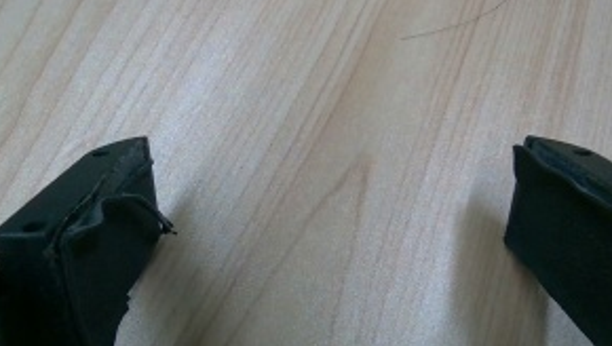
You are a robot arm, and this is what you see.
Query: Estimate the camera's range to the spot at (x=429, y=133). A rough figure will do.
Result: 11 centimetres
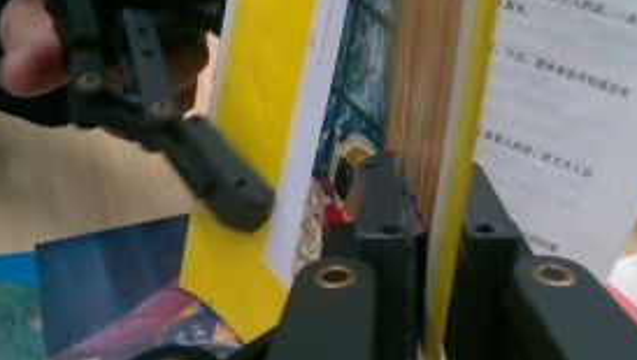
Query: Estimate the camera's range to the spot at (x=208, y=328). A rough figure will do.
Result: 21 centimetres
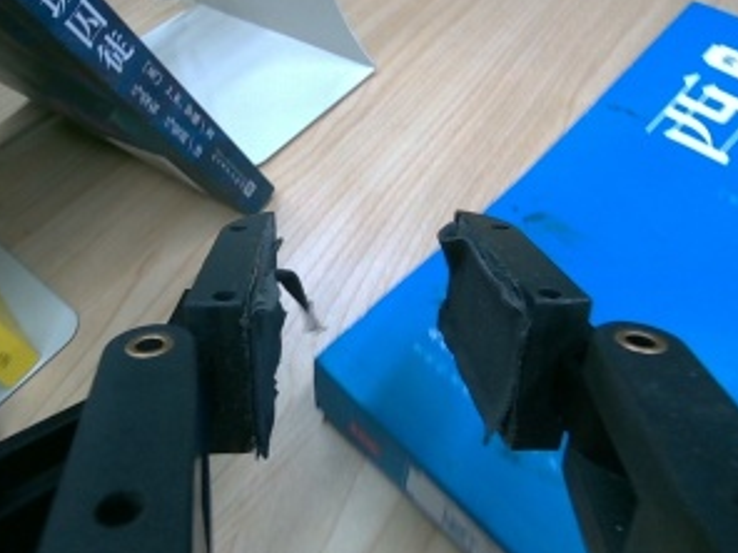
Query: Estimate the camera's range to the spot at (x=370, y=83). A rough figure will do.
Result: 25 centimetres
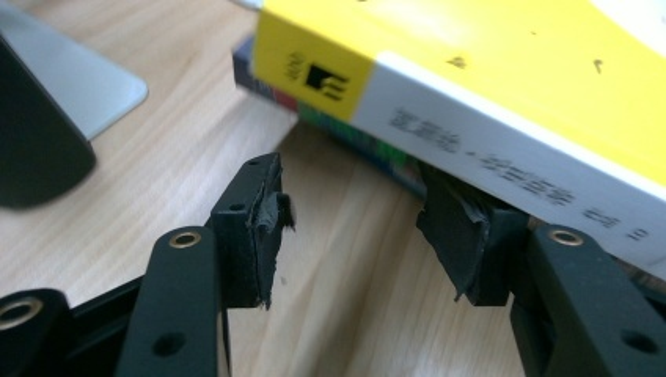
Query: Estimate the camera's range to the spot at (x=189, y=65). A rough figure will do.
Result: 18 centimetres
